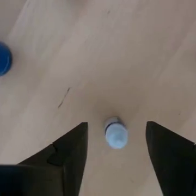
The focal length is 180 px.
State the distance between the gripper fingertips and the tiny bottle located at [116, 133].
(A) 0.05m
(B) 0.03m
(B)
